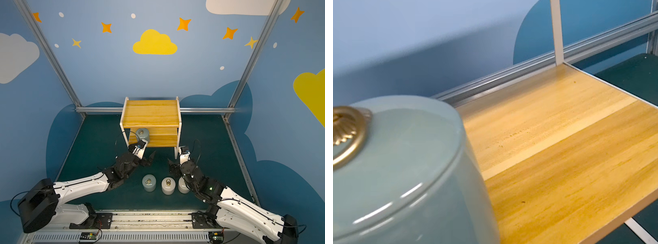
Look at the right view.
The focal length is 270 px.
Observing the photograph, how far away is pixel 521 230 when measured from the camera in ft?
0.483

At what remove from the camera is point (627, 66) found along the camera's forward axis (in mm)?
581

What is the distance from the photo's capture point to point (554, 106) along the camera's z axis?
0.240 metres

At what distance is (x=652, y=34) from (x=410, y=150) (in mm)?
716

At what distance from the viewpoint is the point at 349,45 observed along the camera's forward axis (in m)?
0.451

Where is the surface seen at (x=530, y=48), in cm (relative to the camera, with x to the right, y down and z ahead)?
(8.0, -14.2, 56.8)

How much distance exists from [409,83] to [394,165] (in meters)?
0.443

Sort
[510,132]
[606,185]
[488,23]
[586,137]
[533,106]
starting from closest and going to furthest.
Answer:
[606,185] < [586,137] < [510,132] < [533,106] < [488,23]

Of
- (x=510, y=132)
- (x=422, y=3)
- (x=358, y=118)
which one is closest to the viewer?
(x=358, y=118)

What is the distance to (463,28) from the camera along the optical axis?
1.647 feet

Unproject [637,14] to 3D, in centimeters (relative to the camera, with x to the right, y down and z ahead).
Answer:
(35.2, -24.4, 62.1)

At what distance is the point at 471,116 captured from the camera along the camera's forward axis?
26.3cm

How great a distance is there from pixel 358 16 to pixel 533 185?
1.289 ft

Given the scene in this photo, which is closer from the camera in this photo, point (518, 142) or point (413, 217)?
point (413, 217)

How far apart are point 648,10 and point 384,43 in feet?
1.947

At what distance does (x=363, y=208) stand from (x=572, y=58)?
0.527 m

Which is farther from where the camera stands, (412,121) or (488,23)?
(488,23)

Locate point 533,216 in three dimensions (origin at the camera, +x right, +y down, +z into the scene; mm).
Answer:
(23, 53, 153)

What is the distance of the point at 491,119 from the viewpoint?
0.815 feet

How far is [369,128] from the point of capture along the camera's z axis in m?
0.095

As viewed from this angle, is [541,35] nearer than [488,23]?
No

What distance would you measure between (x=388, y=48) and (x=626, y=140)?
41.0 centimetres

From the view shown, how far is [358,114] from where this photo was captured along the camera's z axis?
0.098 m
